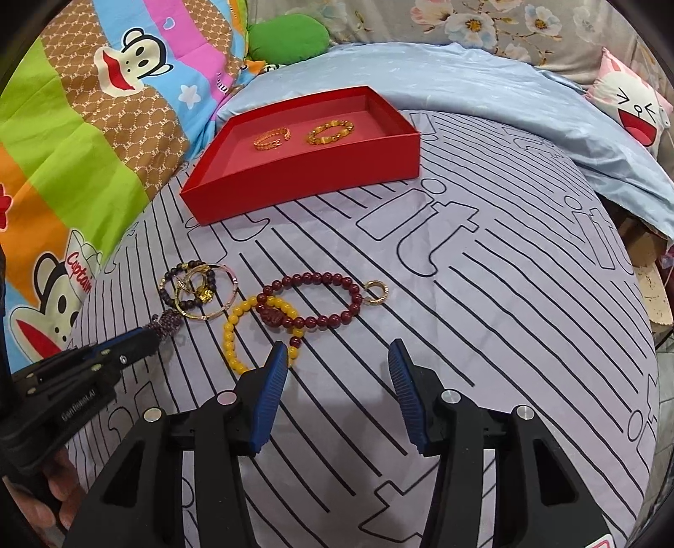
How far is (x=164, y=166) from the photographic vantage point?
356 millimetres

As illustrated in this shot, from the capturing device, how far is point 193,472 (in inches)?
4.74

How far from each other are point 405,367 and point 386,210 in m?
0.157

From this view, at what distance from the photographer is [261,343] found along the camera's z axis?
0.562 ft

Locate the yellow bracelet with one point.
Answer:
(229, 337)

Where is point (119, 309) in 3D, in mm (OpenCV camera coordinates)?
(-244, 28, 215)

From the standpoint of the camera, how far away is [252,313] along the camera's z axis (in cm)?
18.6

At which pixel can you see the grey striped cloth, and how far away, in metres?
(505, 316), 0.149 metres

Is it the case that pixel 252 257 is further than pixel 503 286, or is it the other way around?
pixel 252 257

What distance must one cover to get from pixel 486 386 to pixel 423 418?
0.282 ft

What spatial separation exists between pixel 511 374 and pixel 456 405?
0.300 ft

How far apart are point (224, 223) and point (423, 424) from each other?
25.6 centimetres

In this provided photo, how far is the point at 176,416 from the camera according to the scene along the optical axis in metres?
0.069

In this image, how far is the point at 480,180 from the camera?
0.749 feet

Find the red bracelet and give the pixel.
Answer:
[319,278]

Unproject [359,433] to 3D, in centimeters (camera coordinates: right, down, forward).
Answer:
(1.2, 8.4, 12.9)

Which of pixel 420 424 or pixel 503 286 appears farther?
pixel 503 286

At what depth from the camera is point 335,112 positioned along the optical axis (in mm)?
370

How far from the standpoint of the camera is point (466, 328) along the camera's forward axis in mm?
151

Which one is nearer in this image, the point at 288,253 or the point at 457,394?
the point at 457,394
